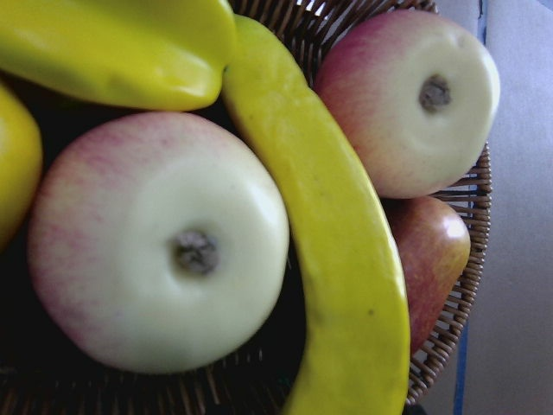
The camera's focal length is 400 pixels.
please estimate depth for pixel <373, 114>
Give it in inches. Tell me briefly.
Pixel <373, 114> sits 5.9 inches from the camera.
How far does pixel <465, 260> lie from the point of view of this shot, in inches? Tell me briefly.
From where the picture was taken, pixel <465, 260> is about 7.8 inches away.
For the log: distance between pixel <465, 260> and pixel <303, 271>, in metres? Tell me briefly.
The direct distance between pixel <465, 260> and pixel <303, 271> works out to 0.111 metres.
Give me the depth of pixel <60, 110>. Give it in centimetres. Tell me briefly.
The camera sees pixel <60, 110> at a depth of 11.6 centimetres.
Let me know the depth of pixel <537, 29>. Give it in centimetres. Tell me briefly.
Seen from the camera, pixel <537, 29> lies at a depth of 33.6 centimetres.
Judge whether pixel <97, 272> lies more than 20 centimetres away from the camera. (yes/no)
No
